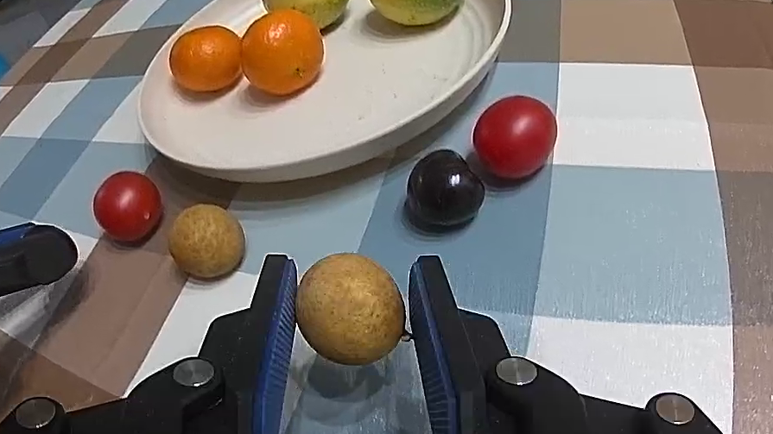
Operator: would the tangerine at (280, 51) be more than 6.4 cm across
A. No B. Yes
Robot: A
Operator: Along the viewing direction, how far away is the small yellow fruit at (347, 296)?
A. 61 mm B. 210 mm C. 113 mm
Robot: C
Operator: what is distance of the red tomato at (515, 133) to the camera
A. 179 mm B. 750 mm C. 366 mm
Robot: A
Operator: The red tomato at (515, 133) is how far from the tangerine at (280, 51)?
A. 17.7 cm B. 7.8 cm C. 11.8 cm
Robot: C
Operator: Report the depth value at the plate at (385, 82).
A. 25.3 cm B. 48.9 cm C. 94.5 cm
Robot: A
